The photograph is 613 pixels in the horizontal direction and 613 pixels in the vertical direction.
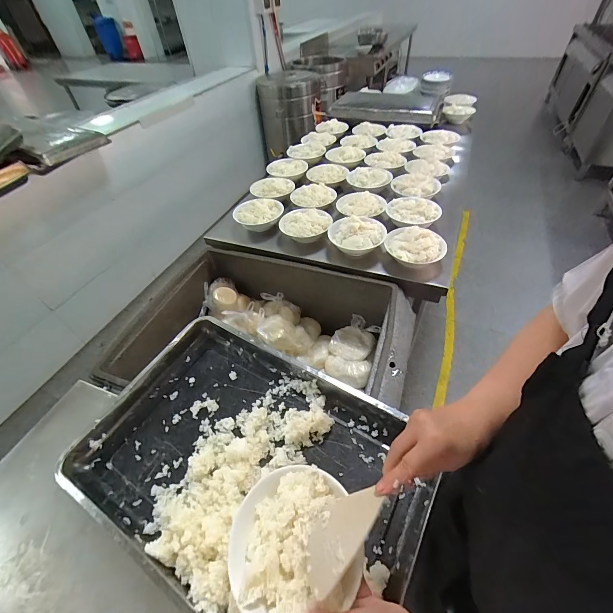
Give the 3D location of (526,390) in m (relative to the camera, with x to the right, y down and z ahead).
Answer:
(0.226, 0.086, 0.312)

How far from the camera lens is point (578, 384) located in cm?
25.7

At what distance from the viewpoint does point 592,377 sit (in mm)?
248

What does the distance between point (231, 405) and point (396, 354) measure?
38.9cm

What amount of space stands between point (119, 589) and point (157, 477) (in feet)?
0.497

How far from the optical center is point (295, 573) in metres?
0.356

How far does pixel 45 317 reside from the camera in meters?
1.600

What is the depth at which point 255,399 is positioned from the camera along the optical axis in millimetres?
638

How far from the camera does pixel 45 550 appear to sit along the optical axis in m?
0.496

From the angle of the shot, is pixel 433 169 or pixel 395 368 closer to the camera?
pixel 395 368

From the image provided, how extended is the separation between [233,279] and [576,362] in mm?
968

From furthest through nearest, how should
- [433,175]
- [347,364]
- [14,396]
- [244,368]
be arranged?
[14,396]
[433,175]
[347,364]
[244,368]

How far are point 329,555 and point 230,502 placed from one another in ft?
0.741

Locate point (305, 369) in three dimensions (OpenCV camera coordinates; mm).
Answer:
(-1, 128, 614)

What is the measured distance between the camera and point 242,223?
1022 mm

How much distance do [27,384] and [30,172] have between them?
106.7 centimetres

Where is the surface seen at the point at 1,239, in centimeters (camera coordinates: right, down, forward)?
(-134.2, -29.6, 133.9)

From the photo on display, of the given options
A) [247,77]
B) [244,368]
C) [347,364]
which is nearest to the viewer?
[244,368]

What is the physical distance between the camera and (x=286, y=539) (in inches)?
15.06

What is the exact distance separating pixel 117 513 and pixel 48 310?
5.114 feet

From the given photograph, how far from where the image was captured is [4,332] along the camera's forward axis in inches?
56.86

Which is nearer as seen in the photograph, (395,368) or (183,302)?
(395,368)

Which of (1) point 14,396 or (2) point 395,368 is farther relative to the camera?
(1) point 14,396
